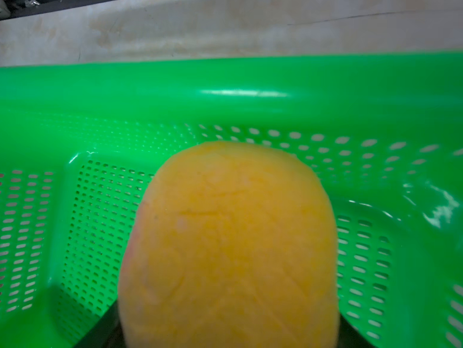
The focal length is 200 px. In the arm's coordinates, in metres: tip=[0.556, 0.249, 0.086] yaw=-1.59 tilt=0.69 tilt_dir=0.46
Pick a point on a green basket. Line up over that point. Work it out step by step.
Green basket: at (57, 140)
Spot straight below the gripper: (247, 248)
Gap right in the image ≈ -0.168 m
Gap up in the image ≈ 0.080 m
Image right, in the arm's axes = (cos(yaw), sin(yaw)) = (cos(-1.59), sin(-1.59)) = (-0.019, -1.000)
Image up, in the arm's axes = (-sin(yaw), cos(yaw)) = (1.000, -0.019)
Move = gap right × image right + gap up × image up = -0.168 × (-0.019, -1.000) + 0.080 × (1.000, -0.019) = (0.083, 0.166) m
Goal = tip + move = (0.556, 0.249) + (0.083, 0.166) = (0.639, 0.415) m
Length of the move = √(0.083² + 0.166²) = 0.186 m
Lined up before the move (within 0.02 m)? 0.186 ≥ 0.02, so no
